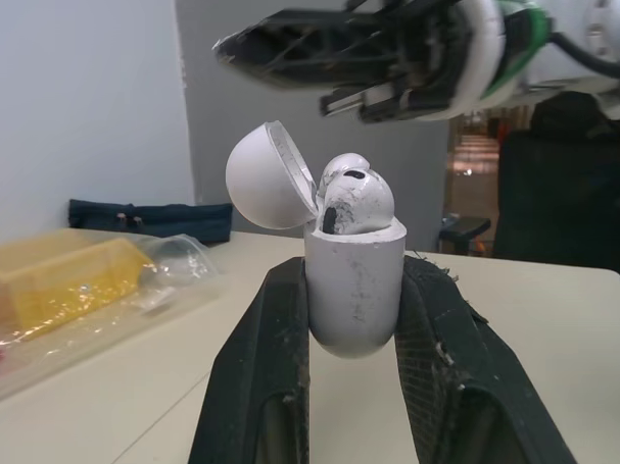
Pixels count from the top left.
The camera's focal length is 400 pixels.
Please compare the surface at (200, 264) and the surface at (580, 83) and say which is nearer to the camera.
The surface at (580, 83)
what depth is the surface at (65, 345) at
385 mm
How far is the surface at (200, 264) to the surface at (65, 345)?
173 mm
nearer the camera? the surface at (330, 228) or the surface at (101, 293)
The surface at (330, 228)
